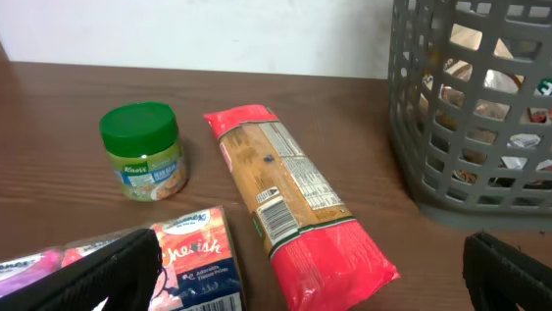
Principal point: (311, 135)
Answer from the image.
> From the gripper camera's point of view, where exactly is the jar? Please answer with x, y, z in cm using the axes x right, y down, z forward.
(-15.9, -0.9, 29.0)
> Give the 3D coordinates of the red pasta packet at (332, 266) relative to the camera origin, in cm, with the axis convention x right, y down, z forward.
(1.6, 9.9, 23.9)
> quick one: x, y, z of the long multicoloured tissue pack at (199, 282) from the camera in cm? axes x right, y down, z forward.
(-7.1, 9.3, 20.1)
